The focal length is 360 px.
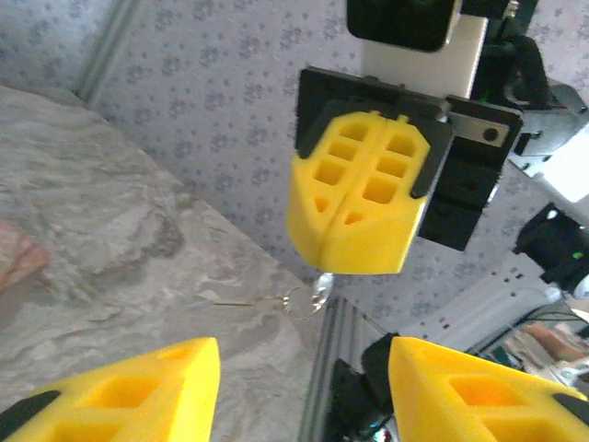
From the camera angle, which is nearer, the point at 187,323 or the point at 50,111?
the point at 187,323

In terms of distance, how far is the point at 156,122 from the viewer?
796mm

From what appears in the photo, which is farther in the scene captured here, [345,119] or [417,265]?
[417,265]

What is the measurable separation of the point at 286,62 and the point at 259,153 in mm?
190

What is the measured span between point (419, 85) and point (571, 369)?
55.01 inches

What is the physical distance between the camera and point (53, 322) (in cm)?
36.5

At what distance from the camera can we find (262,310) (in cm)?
60.4

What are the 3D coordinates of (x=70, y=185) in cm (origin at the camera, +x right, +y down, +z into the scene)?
(-33.9, -5.3, 53.1)

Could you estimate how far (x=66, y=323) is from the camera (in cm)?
37.3

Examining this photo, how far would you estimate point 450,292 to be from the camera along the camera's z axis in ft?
2.578

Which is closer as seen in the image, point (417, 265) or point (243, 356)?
point (243, 356)

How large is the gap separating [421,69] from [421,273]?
0.687m

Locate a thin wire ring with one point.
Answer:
(309, 296)

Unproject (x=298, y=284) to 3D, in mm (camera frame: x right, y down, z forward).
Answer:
(-1, 129, 749)

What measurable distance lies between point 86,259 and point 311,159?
42.4cm

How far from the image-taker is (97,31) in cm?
72.3

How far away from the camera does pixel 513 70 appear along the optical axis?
218 mm

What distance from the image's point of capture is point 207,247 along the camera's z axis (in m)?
0.640
